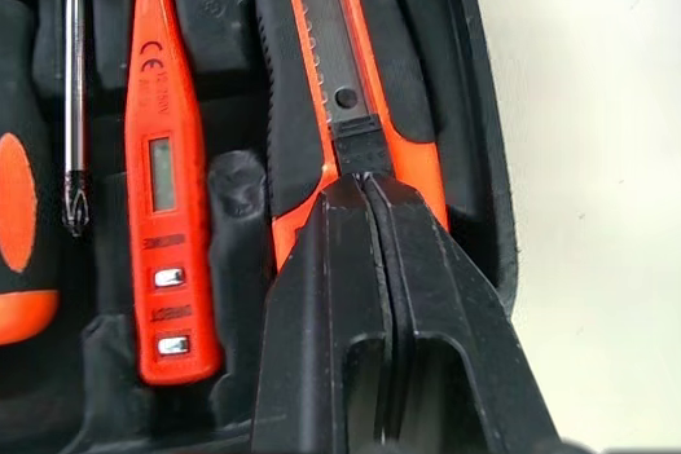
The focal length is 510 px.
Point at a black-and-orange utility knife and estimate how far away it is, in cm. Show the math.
Pixel: (351, 111)
Endpoints: (267, 60), (413, 46)
Size in pixels = √((413 - 267)² + (60 - 46)²) = 147 px
True size ≈ 3.5 cm
Depth = focal length · true size / size in pixels = 510 · 3.5 / 147 = 12.1 cm
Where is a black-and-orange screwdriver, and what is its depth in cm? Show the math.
Pixel: (179, 351)
Endpoints: (125, 144), (202, 138)
Size in pixels = √((202 - 125)² + (144 - 138)²) = 77 px
True size ≈ 1.7 cm
Depth = focal length · true size / size in pixels = 510 · 1.7 / 77 = 11.3 cm
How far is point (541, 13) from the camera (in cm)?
15.1
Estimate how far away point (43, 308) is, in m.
0.109
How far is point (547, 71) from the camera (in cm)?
14.5
